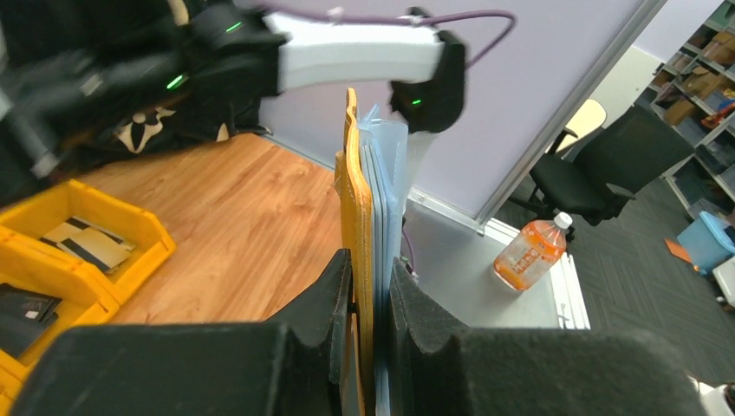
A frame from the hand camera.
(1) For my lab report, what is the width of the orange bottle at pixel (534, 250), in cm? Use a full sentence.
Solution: The width of the orange bottle at pixel (534, 250) is 9.3 centimetres.
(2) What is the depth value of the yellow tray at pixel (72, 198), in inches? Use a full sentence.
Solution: From the lens, the yellow tray at pixel (72, 198) is about 22.1 inches away.
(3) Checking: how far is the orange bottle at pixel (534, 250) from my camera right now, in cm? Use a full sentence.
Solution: The camera sees the orange bottle at pixel (534, 250) at a depth of 78.2 centimetres.
